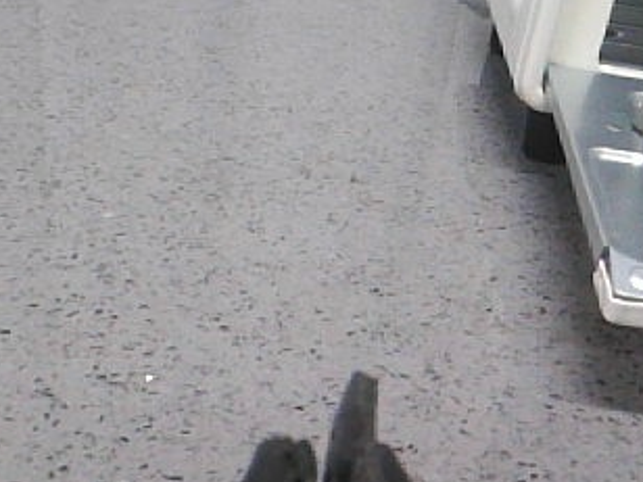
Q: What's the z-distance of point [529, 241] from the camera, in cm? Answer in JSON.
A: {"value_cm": 33.7}
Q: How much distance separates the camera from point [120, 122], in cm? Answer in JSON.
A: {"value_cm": 38.3}
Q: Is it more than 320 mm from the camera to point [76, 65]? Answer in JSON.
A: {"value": true}
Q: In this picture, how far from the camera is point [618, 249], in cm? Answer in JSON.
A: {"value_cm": 26.3}
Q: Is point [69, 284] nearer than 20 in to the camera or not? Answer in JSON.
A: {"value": true}
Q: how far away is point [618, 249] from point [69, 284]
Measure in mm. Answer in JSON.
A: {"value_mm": 145}
